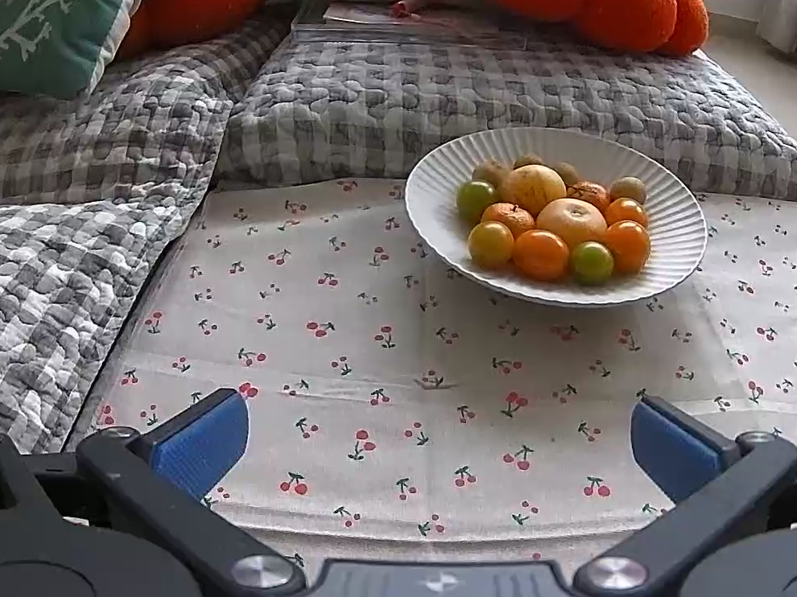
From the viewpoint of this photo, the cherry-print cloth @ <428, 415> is 31.9 centimetres away.
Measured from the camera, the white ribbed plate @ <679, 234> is 39.8 centimetres away.
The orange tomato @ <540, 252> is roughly 3.5 centimetres across.
